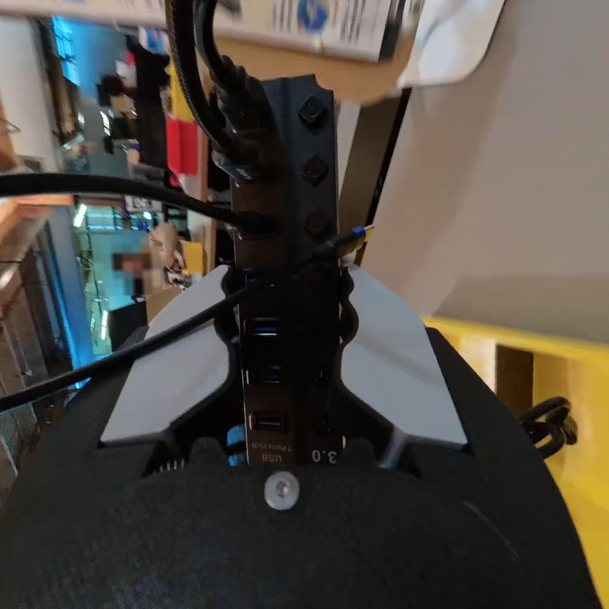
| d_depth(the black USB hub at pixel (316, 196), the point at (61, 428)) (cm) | 5.2 |
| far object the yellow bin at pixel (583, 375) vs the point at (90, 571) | yellow bin at pixel (583, 375) |
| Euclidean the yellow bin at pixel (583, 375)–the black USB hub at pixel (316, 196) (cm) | 35.3 |
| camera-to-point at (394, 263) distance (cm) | 50.6 |
